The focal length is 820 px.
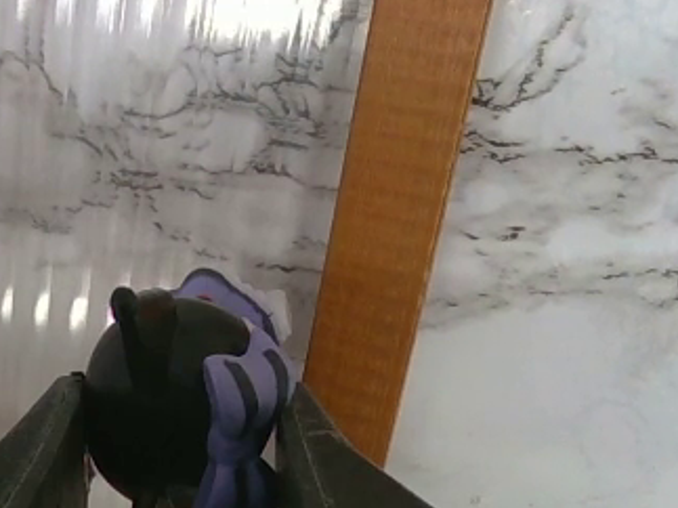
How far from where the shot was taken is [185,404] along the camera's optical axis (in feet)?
0.410

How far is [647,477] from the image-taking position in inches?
7.16

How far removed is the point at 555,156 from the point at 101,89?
0.331 feet

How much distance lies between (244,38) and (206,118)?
0.019 m

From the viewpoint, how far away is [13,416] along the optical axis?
8.34 inches

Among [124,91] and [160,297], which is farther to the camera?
[124,91]

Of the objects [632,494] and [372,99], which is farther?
[632,494]

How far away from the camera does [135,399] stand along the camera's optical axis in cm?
12.6

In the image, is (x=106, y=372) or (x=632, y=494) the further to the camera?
(x=632, y=494)

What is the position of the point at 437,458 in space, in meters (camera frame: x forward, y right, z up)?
(0.191, 0.022, -0.047)

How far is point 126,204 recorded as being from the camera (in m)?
0.193

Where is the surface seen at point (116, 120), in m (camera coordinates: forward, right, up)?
(0.189, -0.052, 0.031)

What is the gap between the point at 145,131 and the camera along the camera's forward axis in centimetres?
18.8

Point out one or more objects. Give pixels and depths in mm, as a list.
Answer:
- purple bow [234,441]: 124 mm

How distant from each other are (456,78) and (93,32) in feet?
0.285

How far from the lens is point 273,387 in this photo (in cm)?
13.2

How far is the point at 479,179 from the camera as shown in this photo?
177 millimetres
